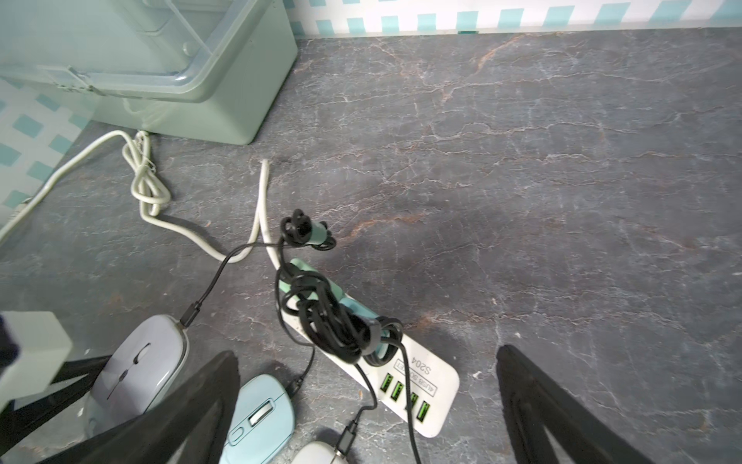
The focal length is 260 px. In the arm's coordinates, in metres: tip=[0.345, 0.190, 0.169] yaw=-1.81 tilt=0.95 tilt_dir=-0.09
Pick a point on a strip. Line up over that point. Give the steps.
Strip: at (446, 386)
Where the gripper would land: (399, 370)
Gap right in the image: about 0.034 m
Gap up in the image: about -0.010 m
Image right, in the arm's axes = (cos(yaw), sin(yaw)) = (cos(-1.81), sin(-1.81)) = (-0.237, -0.972)
Image up, in the arm's axes = (-sin(yaw), cos(yaw)) = (0.972, -0.237)
Move = gap right * image right + gap up * image up = 0.034 * (-0.237, -0.972) + (-0.010) * (0.972, -0.237) = (-0.018, -0.031) m
Goal = tip + move = (0.345, 0.190) + (-0.018, -0.031) = (0.327, 0.159) m
Length of the move = sqrt((-0.018)^2 + (-0.031)^2) = 0.036 m
Already lined up (within 0.02 m)? 0.036 >= 0.02, so no
